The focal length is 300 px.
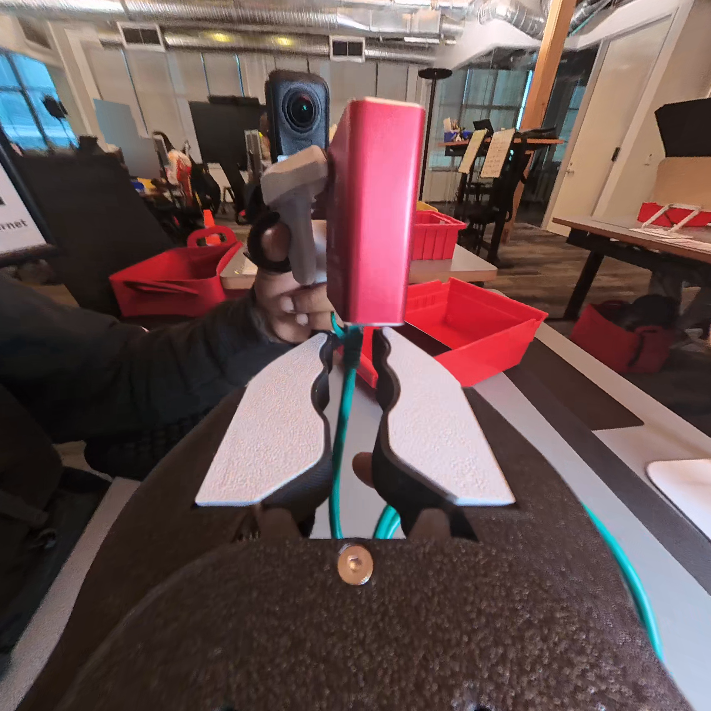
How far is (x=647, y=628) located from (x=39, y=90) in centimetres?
811.7

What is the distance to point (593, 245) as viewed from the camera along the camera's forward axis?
1.779 metres

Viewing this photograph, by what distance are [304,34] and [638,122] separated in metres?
5.143

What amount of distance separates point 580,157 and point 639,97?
86.7 cm

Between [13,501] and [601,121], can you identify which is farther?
[601,121]

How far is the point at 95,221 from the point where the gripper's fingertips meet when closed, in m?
1.116

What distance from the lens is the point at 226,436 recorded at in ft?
0.254

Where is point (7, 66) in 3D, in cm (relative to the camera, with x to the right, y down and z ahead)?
(-511.7, -425.1, 438.7)

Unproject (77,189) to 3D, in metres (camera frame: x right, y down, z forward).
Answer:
(-0.789, -0.472, 0.846)

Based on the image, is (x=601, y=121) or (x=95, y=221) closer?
(x=95, y=221)

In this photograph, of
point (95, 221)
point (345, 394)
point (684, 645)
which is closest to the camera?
point (345, 394)

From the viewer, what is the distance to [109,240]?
88.7 cm

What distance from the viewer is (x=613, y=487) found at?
0.340 metres

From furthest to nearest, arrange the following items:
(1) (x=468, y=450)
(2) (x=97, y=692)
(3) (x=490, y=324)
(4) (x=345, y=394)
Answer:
(3) (x=490, y=324)
(4) (x=345, y=394)
(1) (x=468, y=450)
(2) (x=97, y=692)

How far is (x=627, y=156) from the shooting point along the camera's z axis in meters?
3.780

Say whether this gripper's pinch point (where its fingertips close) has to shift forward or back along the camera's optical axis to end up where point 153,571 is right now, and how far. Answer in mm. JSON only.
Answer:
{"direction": "back", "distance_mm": 92}

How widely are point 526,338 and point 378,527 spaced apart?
38.6 cm

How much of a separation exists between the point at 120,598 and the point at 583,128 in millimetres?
6524

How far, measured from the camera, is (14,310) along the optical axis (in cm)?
28.0

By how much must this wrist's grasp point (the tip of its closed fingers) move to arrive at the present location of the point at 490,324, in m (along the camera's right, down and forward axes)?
(0.259, -0.051, 0.426)

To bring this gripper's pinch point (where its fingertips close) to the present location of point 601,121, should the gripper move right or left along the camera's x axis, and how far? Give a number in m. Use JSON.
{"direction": "right", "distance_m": 3.425}

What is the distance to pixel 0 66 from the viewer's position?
434.3 centimetres

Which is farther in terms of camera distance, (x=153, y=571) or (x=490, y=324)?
(x=490, y=324)

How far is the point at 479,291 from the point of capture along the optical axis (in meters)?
0.576

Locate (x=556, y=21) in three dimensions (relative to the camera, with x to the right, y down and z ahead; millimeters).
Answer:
(2120, -3521, 3142)

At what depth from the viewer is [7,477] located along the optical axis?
25.5cm

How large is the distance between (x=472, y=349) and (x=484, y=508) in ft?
1.223
